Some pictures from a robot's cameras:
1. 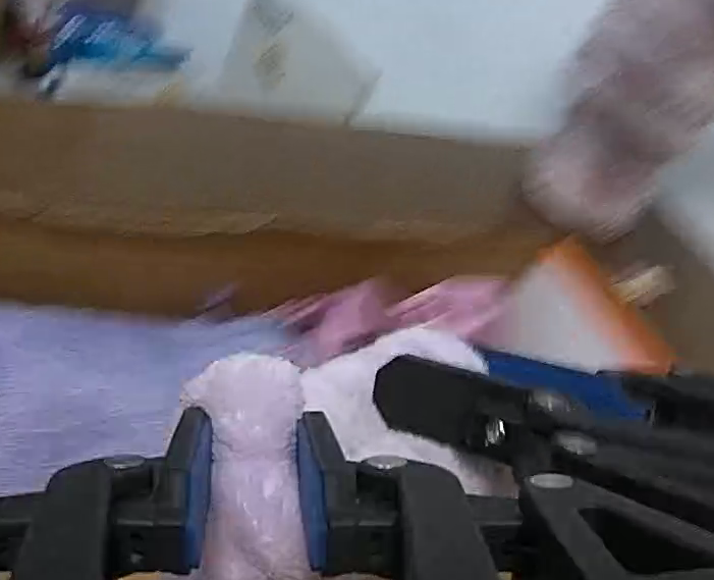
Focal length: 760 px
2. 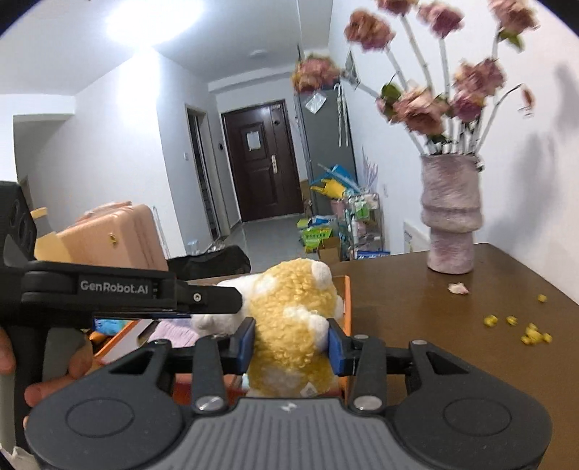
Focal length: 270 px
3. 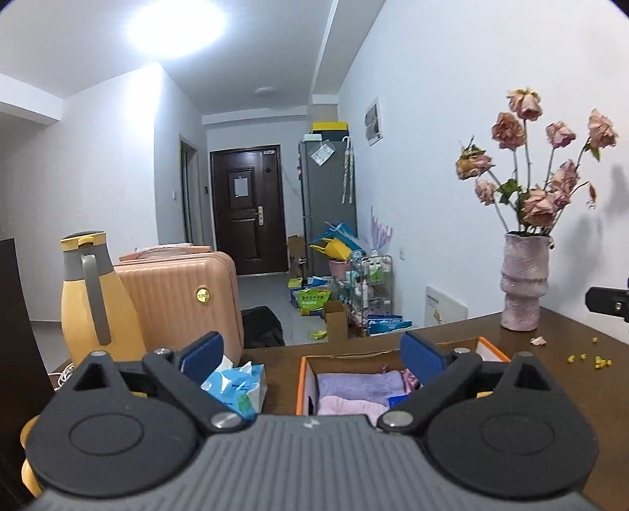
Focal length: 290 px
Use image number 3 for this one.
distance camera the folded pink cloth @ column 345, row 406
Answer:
14.8 inches
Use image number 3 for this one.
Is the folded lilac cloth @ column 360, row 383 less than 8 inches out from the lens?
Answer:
no
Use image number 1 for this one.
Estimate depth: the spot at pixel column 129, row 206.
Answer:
15.7 inches
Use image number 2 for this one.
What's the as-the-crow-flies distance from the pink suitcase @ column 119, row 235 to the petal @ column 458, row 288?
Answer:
27.9 inches
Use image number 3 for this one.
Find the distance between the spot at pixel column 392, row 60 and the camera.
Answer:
64.5 inches
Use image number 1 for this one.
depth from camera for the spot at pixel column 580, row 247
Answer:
24.2 inches
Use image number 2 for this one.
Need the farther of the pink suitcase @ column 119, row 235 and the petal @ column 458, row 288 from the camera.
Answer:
the pink suitcase
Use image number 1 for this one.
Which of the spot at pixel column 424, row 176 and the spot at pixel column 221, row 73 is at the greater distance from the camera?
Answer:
the spot at pixel column 221, row 73
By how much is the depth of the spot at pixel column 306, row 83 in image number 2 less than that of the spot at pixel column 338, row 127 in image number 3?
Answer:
109.0 inches
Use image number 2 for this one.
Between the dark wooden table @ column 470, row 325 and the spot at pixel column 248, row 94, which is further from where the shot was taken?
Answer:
the spot at pixel column 248, row 94
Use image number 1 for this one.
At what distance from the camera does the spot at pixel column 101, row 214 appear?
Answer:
11.1 inches
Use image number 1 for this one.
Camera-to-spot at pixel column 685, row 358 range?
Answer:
21.6 inches
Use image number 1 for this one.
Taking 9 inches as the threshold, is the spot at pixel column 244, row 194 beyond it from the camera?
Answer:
yes
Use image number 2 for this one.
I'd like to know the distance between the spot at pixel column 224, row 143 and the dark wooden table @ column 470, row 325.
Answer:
196.1 inches
